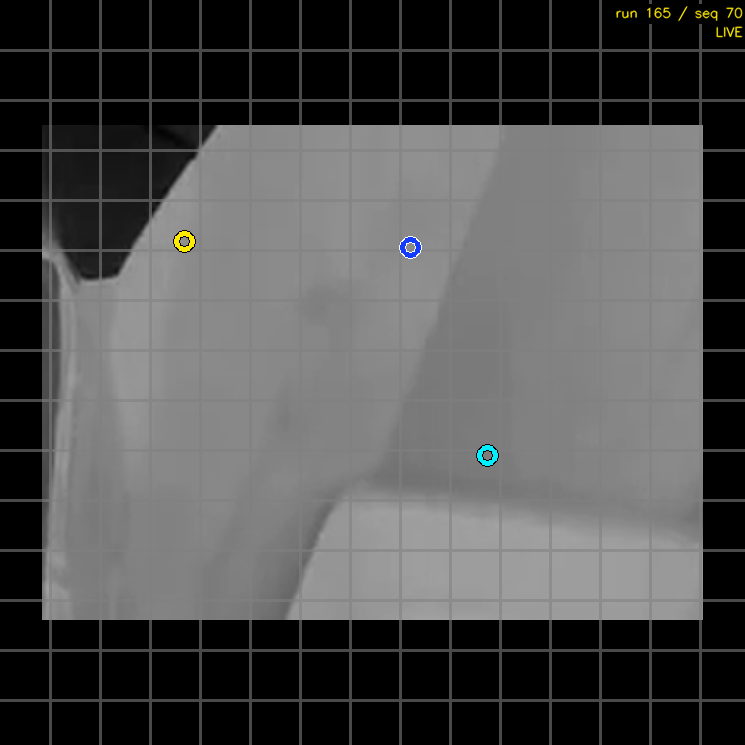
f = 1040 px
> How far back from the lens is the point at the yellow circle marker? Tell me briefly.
It's about 34.1 cm away.
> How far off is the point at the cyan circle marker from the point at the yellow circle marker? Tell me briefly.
That's roughly 15.0 cm.
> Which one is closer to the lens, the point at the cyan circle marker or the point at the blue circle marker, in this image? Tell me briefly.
The point at the blue circle marker is the nearer one.
